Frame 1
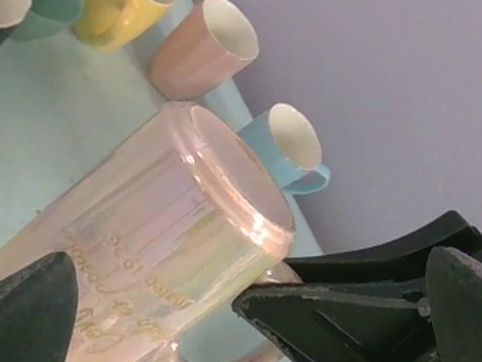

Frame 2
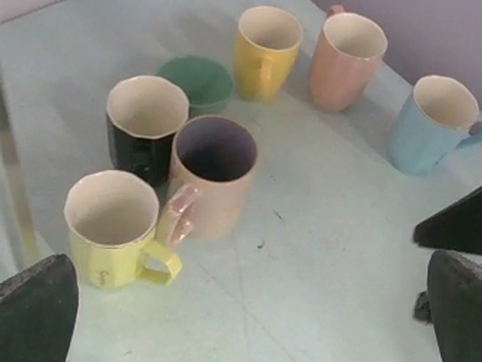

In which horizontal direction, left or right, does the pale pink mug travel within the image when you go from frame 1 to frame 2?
right
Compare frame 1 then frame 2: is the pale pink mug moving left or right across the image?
right
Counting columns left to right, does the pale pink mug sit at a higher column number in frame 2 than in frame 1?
yes
